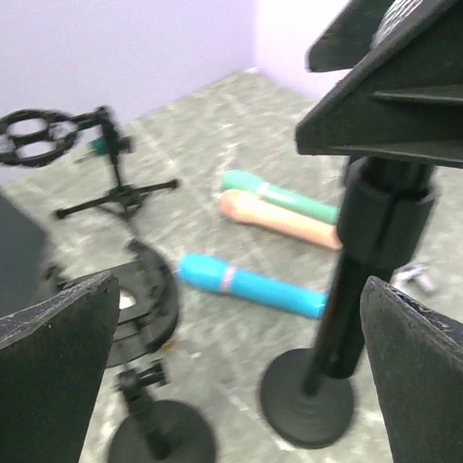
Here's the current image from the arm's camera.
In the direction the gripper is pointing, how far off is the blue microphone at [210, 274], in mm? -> ~213 millimetres.
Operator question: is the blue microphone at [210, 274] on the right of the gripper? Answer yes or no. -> No.
